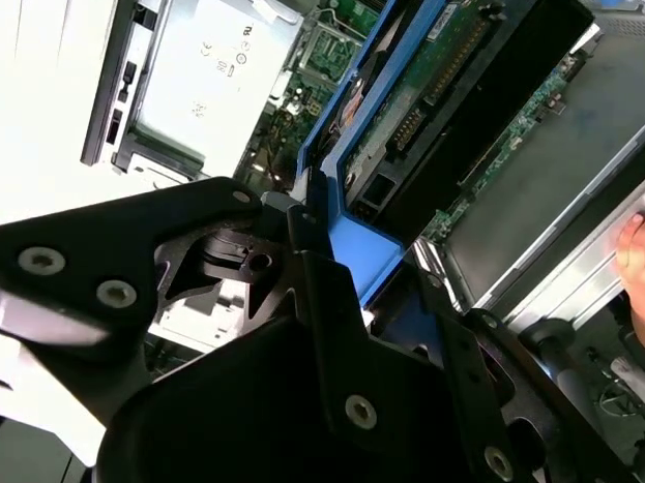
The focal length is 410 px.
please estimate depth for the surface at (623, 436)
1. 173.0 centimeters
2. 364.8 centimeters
1. 173.0 centimeters
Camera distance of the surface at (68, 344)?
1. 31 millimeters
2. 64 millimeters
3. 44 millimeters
2. 64 millimeters
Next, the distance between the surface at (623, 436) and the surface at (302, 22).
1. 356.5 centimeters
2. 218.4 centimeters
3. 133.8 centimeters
2. 218.4 centimeters
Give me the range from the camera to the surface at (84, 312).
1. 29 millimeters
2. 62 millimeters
2. 62 millimeters
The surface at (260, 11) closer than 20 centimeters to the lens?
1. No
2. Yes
1. No
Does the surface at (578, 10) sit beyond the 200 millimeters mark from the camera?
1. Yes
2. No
2. No
